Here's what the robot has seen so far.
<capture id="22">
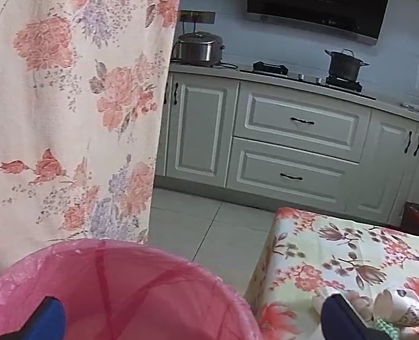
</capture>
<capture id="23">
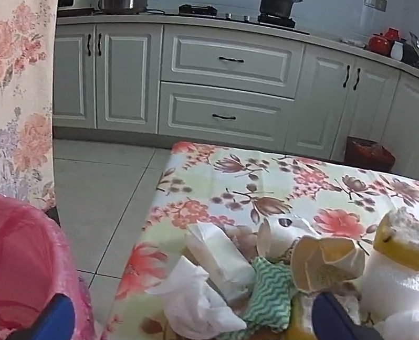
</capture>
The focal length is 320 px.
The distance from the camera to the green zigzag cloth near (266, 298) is 10.0 inches.
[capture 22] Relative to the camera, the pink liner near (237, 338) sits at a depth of 9.1 inches.
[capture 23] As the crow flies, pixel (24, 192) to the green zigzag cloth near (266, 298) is 21.0 inches.
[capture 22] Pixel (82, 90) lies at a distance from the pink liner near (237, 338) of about 14.6 inches.
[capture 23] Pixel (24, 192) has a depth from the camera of 22.6 inches.
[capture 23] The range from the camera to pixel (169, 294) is 9.5 inches.
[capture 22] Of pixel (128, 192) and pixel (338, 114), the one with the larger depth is pixel (338, 114).
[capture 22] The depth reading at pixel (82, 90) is 16.6 inches.
